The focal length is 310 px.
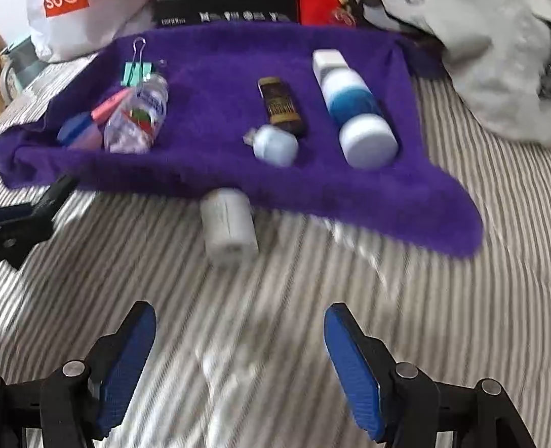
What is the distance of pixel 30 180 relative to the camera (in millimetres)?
221

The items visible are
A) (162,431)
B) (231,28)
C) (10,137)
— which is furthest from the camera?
(231,28)

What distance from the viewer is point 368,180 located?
15.7 centimetres

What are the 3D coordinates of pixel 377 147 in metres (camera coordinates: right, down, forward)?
(0.065, -0.048, 0.186)

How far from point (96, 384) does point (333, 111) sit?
0.670 feet

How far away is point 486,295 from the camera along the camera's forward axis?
0.514 ft

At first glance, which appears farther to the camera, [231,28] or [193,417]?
[231,28]

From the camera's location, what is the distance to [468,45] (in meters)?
0.20

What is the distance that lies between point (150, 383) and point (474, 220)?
0.681ft

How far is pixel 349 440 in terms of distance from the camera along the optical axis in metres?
0.12

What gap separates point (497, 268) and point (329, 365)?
0.13m

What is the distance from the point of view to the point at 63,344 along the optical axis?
0.15 metres

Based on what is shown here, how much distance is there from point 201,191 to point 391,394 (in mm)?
157

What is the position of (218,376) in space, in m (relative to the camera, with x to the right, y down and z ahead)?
(-0.027, 0.078, 0.143)

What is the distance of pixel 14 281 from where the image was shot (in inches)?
6.84

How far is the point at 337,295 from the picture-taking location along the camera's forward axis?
6.49 inches

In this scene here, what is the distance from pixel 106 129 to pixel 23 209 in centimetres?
8.8

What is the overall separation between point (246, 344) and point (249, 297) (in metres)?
0.03

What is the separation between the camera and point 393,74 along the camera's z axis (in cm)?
23.6

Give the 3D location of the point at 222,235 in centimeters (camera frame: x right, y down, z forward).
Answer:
(-2.7, 0.6, 15.9)

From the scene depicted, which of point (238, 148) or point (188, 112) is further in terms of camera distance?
point (188, 112)

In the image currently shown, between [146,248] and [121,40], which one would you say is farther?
[121,40]

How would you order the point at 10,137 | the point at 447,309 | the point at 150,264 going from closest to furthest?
the point at 447,309, the point at 150,264, the point at 10,137
